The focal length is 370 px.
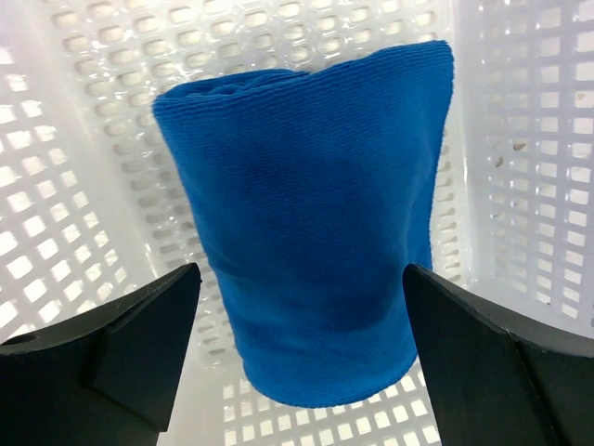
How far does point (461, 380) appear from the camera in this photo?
0.096 meters

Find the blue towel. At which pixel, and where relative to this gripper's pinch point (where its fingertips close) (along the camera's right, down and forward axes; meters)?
(306, 224), offset (0.002, -0.019, -0.023)

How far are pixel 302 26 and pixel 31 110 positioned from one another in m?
0.125

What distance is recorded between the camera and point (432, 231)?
22.3 centimetres

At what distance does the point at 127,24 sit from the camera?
0.524 feet

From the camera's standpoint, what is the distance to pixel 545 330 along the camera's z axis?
8.2 centimetres

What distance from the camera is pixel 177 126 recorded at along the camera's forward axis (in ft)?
0.368

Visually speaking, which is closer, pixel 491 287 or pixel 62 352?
pixel 62 352

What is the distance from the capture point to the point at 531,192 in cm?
18.9

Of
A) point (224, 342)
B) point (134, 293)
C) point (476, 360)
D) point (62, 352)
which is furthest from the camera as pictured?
point (224, 342)

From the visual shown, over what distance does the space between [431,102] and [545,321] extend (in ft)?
0.507

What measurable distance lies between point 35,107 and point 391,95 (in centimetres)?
15.0

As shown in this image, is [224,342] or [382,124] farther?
[224,342]

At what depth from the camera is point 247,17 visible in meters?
0.165

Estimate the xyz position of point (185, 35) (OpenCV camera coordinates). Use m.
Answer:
(-0.054, -0.088, 0.164)

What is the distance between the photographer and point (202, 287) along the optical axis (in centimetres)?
21.4

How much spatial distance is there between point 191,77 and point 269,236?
9.5 cm

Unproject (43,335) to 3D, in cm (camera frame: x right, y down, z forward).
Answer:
(-5.5, 2.3, 7.6)
